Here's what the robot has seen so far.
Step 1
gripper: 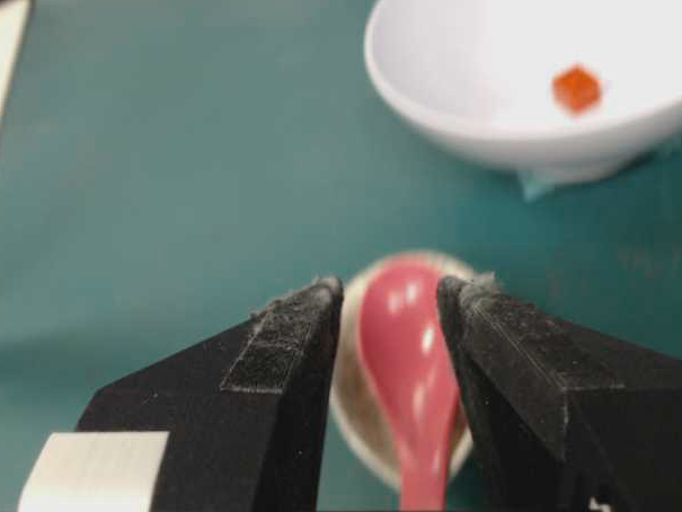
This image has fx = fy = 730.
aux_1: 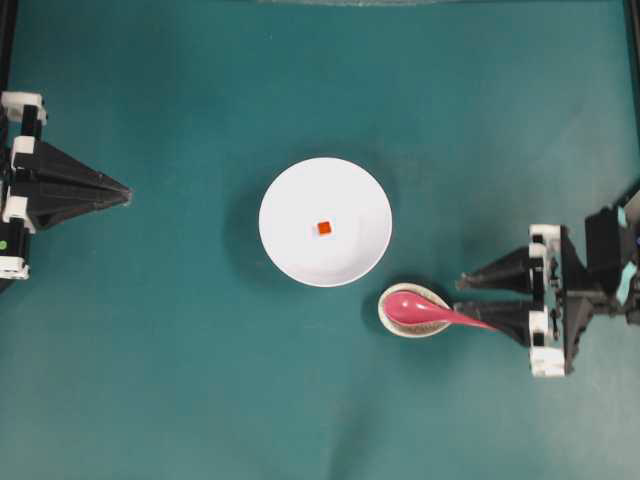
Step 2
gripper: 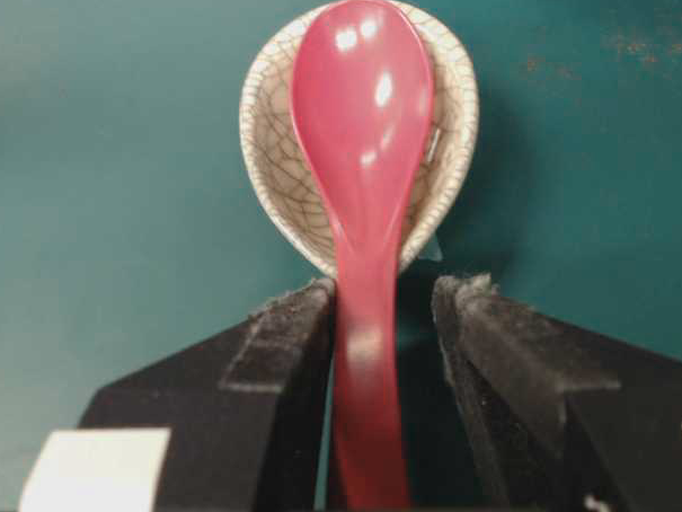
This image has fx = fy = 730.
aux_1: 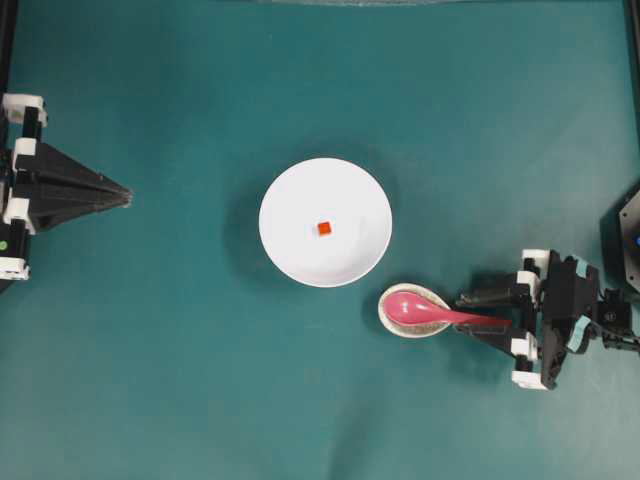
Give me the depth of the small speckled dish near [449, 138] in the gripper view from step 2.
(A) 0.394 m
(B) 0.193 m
(B) 0.193 m
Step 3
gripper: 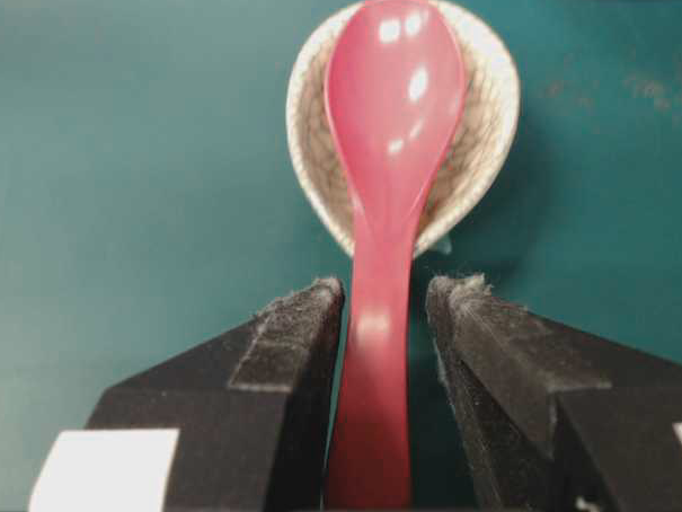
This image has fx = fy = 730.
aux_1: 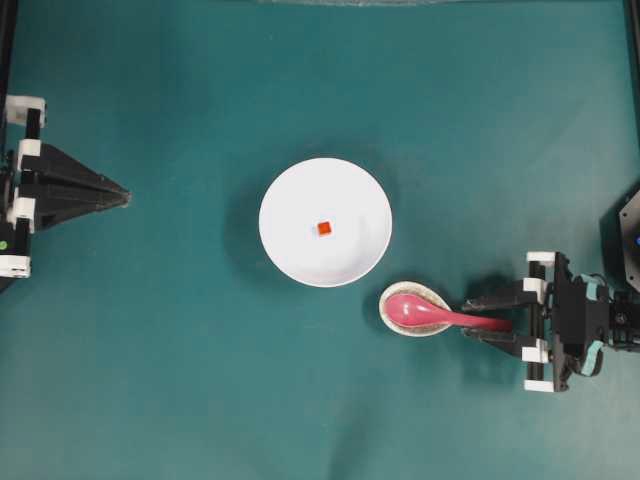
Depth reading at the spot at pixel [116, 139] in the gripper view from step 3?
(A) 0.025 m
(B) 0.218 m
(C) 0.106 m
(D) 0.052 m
(B) 0.218 m
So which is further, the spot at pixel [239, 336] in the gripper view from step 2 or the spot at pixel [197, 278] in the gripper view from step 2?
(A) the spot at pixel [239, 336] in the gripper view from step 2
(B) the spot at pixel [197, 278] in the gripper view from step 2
(B) the spot at pixel [197, 278] in the gripper view from step 2
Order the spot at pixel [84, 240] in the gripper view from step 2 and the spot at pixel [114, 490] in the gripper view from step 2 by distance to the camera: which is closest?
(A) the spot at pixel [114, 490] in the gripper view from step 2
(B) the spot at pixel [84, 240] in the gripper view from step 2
(A) the spot at pixel [114, 490] in the gripper view from step 2
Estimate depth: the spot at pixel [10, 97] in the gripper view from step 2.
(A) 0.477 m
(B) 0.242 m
(B) 0.242 m
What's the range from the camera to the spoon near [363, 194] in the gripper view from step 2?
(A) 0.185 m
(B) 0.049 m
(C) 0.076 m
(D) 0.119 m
(A) 0.185 m
